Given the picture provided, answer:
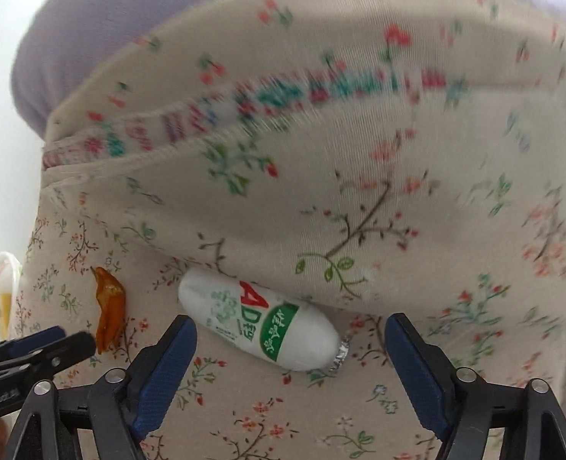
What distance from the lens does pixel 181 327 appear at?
0.091 metres

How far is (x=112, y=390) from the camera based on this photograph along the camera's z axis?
0.167ft

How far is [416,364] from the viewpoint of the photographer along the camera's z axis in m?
0.067

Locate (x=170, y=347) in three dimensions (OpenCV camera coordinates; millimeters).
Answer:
(-43, 43, 79)

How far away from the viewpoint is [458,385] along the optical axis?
5.1 centimetres

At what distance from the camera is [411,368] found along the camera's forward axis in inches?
2.74

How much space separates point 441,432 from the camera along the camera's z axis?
40mm

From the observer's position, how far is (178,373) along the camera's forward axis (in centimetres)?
7.8

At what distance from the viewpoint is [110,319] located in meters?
0.162

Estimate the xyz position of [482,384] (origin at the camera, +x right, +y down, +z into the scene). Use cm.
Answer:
(6.4, 4.9, 4.8)

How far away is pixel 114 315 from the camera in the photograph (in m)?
0.168

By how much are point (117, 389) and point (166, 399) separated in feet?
0.061

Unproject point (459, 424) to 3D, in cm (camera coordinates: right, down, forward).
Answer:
(4.6, 5.1, 3.7)
